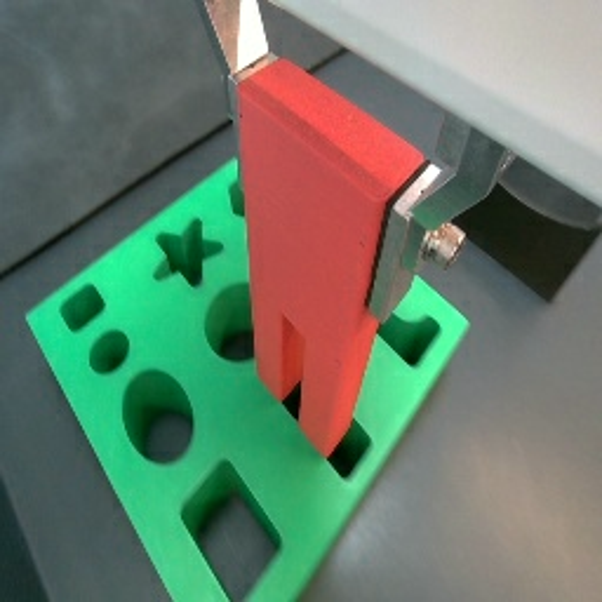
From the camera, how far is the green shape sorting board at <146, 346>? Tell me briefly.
It's about 255 millimetres away.
